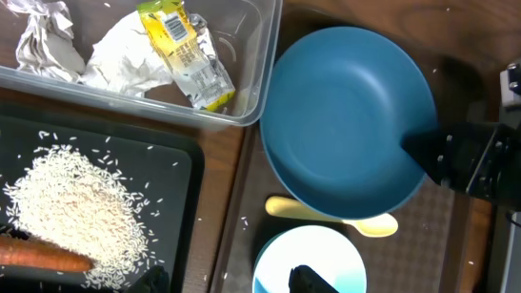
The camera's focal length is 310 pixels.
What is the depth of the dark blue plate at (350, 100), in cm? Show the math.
True span ≈ 20.5 cm
Opposite edges: (326, 213), (371, 31)
Span in the image = √((371 - 326)² + (213 - 31)²) = 187 px
Depth = focal length · true span / span in the image = 310 · 20.5 / 187 = 34.0 cm
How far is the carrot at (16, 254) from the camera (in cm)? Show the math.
True span ≈ 2.3 cm
Opposite edges: (15, 264), (19, 240)
Span in the image = √((19 - 15)² + (264 - 240)²) = 24 px
Depth = focal length · true span / span in the image = 310 · 2.3 / 24 = 29.7 cm
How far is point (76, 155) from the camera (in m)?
0.32
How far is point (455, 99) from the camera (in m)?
0.40
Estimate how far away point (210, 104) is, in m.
0.33
